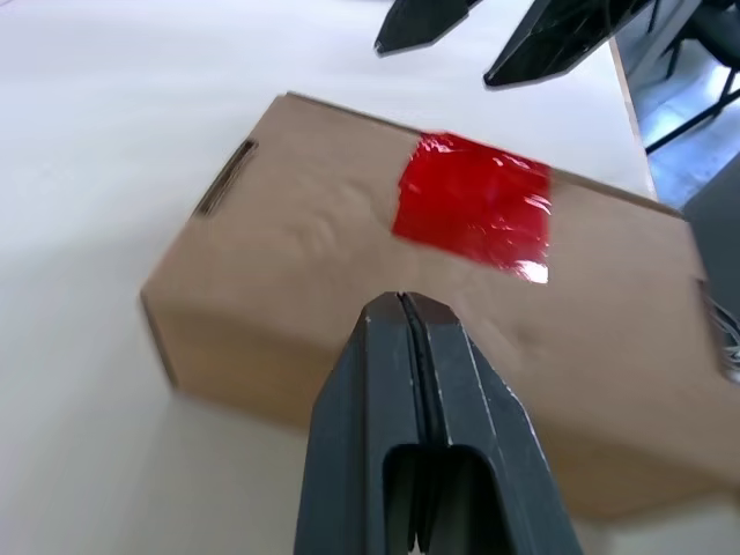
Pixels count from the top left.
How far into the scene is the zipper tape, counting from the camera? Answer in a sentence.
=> I can't see the zipper tape here.
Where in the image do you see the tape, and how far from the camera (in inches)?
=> (474,213), 5.6 inches
